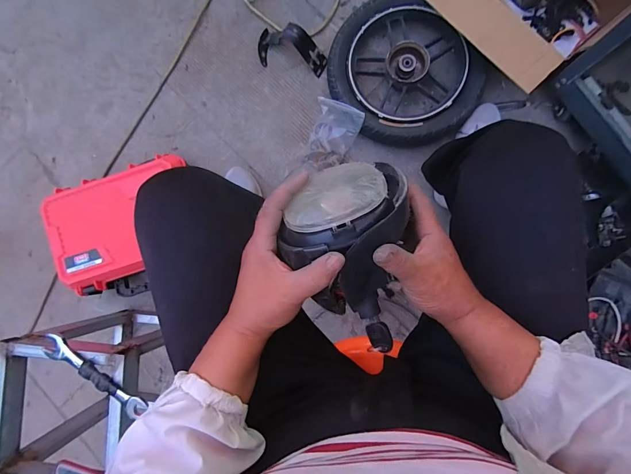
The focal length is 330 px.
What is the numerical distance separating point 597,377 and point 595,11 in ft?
2.964

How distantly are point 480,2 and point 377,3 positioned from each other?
227mm

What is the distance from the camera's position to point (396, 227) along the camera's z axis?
0.935 feet

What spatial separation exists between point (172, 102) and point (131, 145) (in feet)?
0.513

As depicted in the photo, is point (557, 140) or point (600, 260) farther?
point (600, 260)

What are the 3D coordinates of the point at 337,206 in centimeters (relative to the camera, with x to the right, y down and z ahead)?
(1.8, -2.4, 26.9)

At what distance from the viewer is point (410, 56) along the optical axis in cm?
75.7

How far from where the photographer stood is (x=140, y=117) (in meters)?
0.897

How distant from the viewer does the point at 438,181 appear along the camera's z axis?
65.5 cm

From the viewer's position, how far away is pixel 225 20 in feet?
2.900

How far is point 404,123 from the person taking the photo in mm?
742

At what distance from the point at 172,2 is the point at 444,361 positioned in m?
1.096

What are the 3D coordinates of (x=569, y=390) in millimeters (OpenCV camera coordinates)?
(193, 117, 253)

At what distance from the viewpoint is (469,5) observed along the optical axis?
0.664 metres

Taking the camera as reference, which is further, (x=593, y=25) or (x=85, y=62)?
(x=85, y=62)

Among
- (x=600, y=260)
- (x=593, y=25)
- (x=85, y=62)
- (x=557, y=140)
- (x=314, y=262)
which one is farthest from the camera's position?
(x=85, y=62)

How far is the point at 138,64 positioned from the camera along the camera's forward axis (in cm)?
91.0

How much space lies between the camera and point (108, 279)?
789 millimetres

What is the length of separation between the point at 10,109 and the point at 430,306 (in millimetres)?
1240

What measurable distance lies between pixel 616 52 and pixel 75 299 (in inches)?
54.70

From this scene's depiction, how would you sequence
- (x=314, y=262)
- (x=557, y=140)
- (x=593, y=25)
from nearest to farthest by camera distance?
(x=314, y=262) < (x=557, y=140) < (x=593, y=25)

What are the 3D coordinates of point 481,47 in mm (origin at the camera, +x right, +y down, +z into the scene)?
(339, -387, 681)

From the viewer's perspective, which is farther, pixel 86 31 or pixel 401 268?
pixel 86 31
